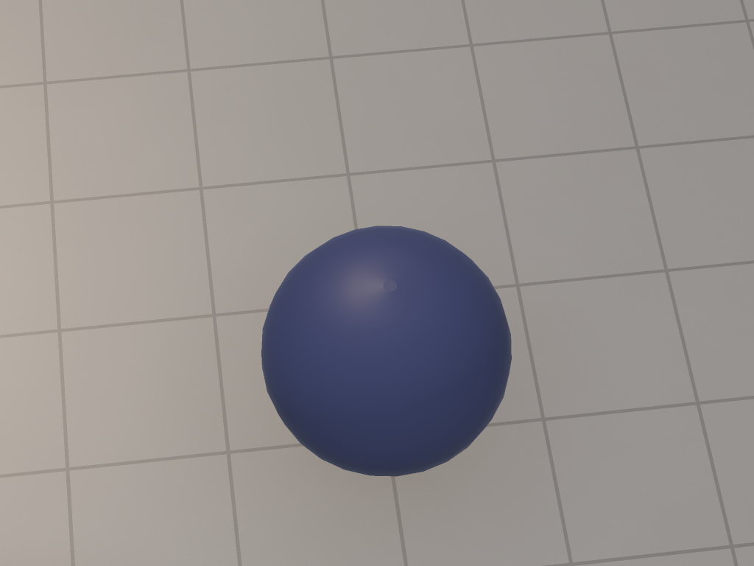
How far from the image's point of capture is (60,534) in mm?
477

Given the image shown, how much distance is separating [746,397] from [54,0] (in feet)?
0.695

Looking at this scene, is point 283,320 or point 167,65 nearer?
point 283,320

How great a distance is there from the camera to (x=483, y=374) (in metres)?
0.453

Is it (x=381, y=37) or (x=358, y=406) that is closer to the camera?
(x=358, y=406)

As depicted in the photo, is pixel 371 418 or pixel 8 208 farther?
pixel 8 208

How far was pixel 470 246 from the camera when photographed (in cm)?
52.1

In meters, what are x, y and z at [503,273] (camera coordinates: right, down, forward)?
(0.031, -0.002, 0.517)

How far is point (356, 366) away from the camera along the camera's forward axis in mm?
444

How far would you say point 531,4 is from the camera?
56.2 centimetres

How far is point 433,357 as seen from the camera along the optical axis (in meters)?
0.445

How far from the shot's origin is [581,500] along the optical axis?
0.485m

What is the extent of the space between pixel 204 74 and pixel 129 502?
0.124 m

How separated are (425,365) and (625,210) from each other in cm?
10.5

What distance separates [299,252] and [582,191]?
7.4cm

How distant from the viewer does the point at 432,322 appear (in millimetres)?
446

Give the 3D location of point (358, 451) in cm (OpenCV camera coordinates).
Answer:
(-0.4, 3.7, 45.4)

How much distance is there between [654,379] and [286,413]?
0.096 meters

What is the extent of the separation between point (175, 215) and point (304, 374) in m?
0.089

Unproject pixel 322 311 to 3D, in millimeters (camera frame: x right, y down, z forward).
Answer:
(-12, 6, 449)

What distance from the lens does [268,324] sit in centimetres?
46.3
